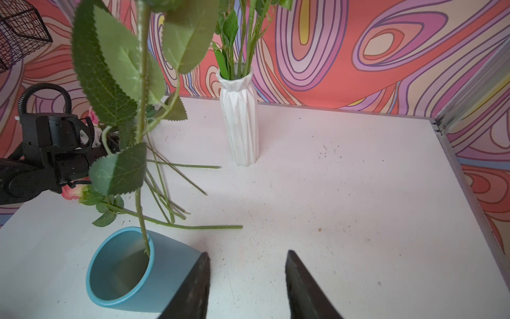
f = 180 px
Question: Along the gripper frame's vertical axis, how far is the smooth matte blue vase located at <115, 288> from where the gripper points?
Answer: Down: 13.7 cm

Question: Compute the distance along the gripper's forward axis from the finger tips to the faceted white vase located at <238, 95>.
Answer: 30.4 cm

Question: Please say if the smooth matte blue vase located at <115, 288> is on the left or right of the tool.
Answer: Left

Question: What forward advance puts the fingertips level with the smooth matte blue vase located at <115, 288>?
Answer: 6.3 cm

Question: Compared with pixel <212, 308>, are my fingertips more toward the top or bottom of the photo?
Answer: Top

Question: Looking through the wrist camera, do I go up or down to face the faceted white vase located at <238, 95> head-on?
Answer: Up

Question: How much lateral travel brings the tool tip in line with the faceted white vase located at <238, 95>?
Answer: Left: 1.9 cm

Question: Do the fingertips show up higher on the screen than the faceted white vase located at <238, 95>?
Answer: No

